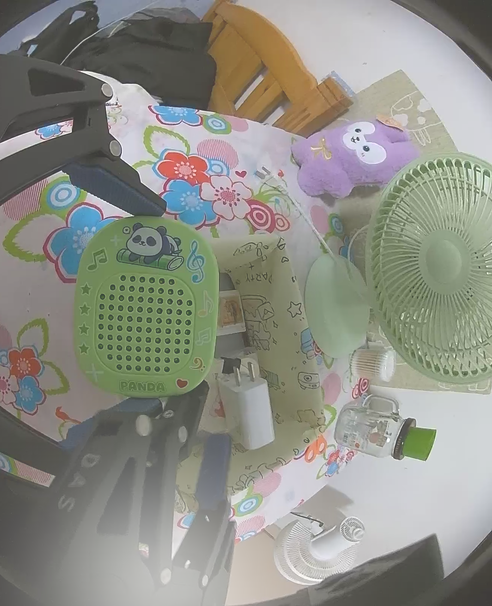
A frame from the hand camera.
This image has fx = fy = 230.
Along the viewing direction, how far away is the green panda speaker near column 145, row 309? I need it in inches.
Roughly 4.1 in
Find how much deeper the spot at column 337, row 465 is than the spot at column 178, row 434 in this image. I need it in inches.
Roughly 10.7 in
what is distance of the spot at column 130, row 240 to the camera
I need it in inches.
Roughly 4.0 in
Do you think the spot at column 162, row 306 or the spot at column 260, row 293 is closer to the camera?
The spot at column 162, row 306
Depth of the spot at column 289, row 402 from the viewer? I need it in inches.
Roughly 8.5 in
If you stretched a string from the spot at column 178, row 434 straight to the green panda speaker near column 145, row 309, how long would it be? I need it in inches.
Roughly 2.3 in
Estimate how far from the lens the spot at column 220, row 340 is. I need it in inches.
Roughly 9.4 in
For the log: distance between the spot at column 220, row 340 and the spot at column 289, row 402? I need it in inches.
Roughly 3.8 in
